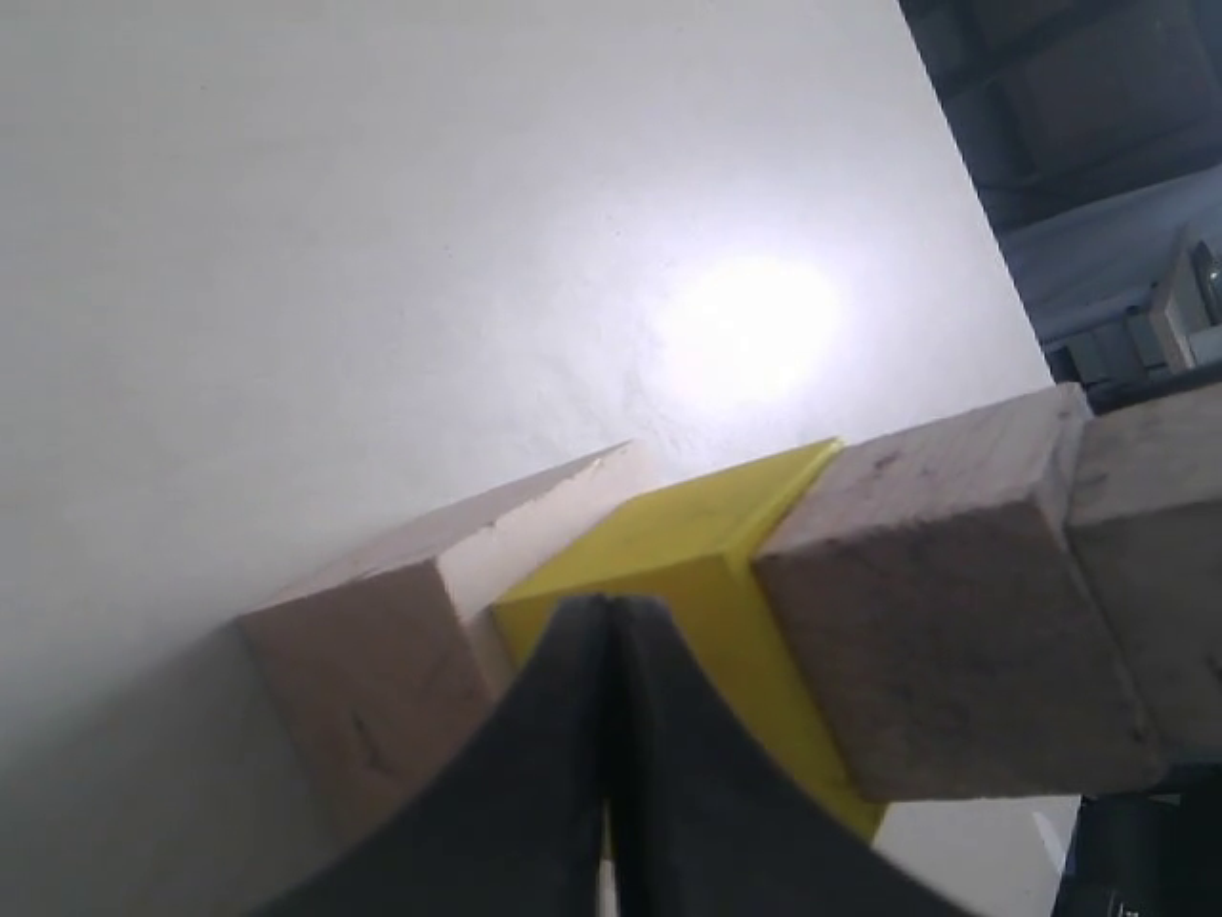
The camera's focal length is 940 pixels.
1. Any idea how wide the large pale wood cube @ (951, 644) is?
approximately 49 mm
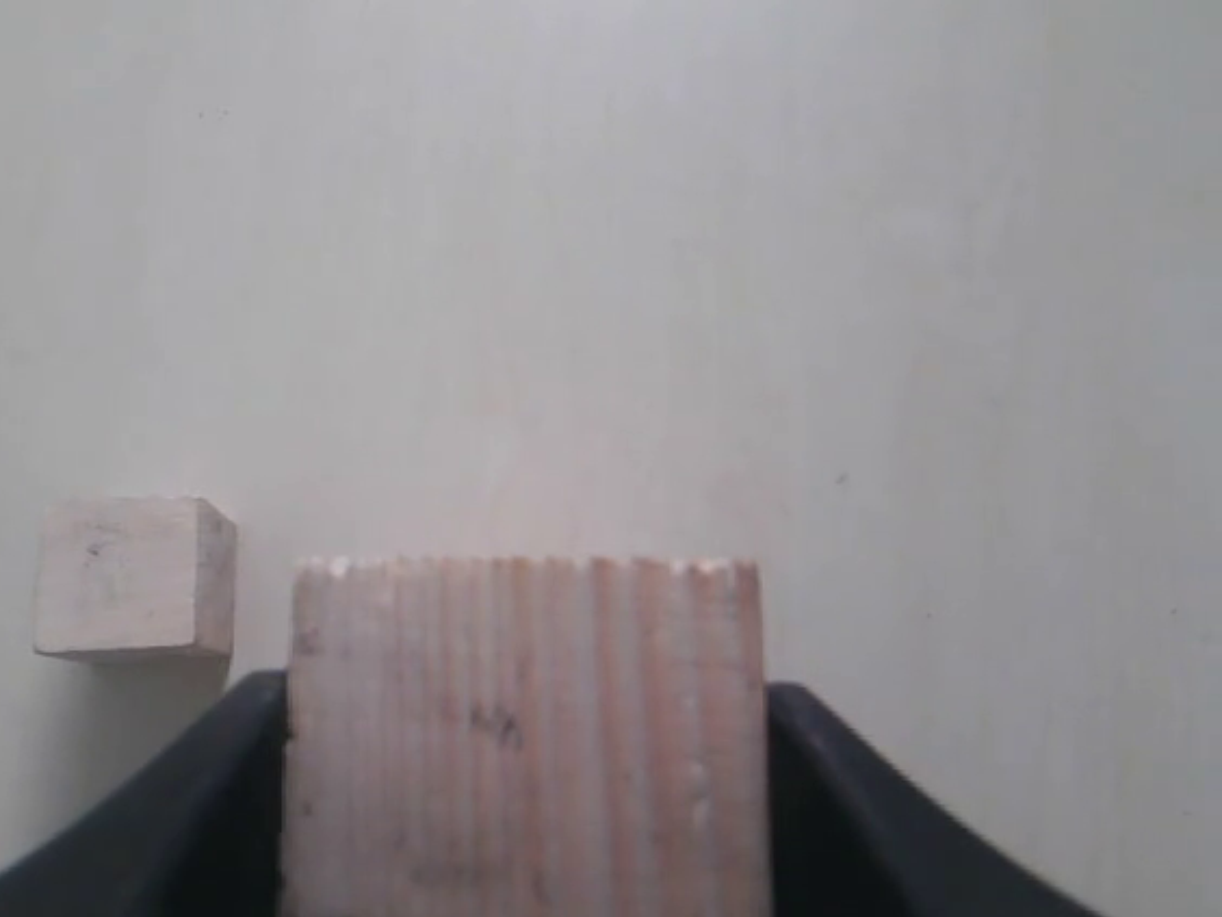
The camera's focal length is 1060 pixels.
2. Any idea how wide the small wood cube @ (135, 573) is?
approximately 49 mm
